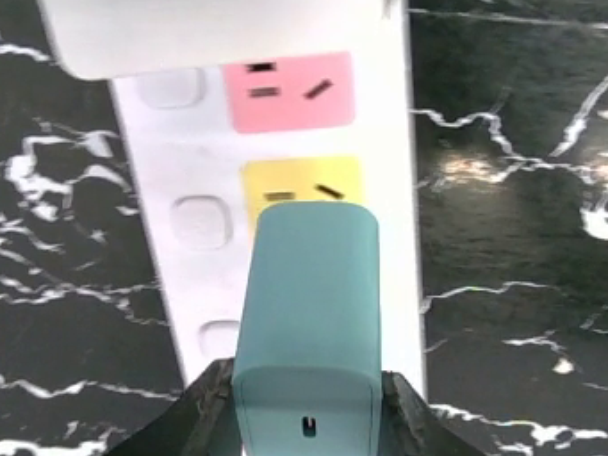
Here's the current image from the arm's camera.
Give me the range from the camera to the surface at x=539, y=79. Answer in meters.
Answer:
About 0.202 meters.
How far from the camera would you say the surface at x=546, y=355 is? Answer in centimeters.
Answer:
About 23.8 centimeters.
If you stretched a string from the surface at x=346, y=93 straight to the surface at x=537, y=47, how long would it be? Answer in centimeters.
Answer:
About 5.8 centimeters.
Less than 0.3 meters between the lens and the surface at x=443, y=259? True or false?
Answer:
True.
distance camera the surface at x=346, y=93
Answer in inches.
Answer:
About 7.3 inches.
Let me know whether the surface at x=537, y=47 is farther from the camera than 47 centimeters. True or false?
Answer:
False.
